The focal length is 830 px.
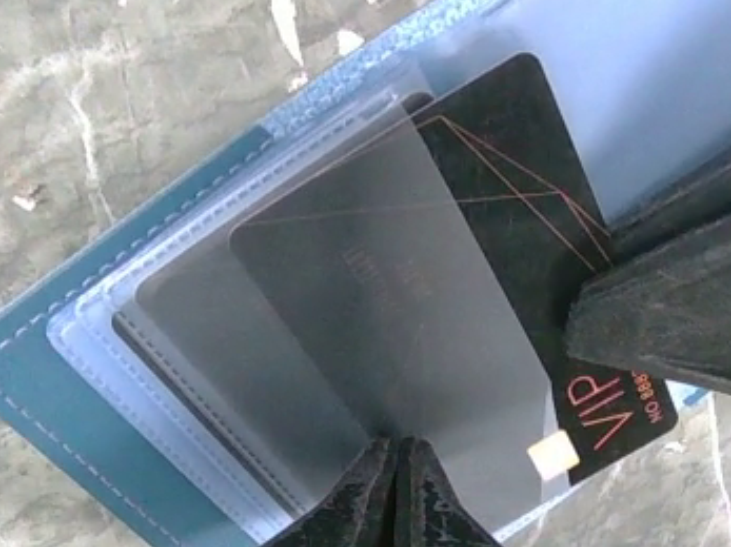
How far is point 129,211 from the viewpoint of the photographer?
131 mm

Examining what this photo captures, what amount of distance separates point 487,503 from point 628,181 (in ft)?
0.224

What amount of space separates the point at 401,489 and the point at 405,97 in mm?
61

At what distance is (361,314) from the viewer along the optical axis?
0.136m

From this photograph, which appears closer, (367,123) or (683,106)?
(367,123)

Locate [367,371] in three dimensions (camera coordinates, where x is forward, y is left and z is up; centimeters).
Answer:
(14.1, -0.1, -1.7)

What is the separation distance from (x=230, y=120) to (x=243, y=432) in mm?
51

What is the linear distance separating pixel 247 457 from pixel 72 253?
43mm

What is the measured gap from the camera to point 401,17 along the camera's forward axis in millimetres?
136

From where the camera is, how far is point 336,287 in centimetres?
13.3

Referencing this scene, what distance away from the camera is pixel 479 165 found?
132mm

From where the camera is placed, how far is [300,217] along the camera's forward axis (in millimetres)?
128

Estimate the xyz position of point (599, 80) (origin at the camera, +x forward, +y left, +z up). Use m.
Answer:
(0.146, -0.041, 0.034)

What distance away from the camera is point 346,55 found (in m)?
0.135

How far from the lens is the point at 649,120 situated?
15.1 centimetres

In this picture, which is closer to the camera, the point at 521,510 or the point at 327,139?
the point at 327,139

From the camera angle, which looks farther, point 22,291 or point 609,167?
point 609,167

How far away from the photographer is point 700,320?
0.420ft

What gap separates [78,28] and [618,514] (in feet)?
0.499

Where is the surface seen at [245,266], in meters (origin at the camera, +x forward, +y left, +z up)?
(0.128, 0.018, 0.001)

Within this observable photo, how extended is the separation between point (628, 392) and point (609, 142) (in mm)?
49
